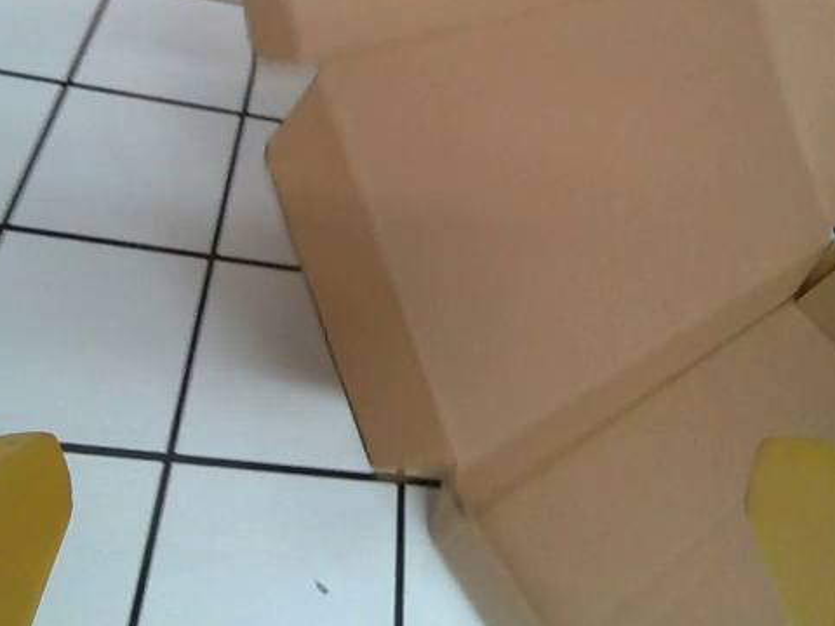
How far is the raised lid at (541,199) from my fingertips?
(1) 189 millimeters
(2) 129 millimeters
1
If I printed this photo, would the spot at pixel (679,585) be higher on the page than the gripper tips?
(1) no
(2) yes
1
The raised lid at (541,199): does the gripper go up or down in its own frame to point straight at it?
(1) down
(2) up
1
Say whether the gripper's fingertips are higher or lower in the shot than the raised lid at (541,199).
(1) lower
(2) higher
1
